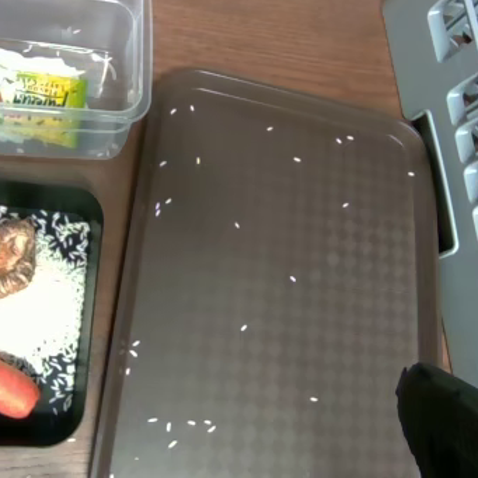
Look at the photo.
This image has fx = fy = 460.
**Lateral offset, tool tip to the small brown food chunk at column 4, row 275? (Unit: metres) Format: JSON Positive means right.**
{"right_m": -0.134}

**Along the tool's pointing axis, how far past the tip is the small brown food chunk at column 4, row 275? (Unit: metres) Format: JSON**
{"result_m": 0.215}

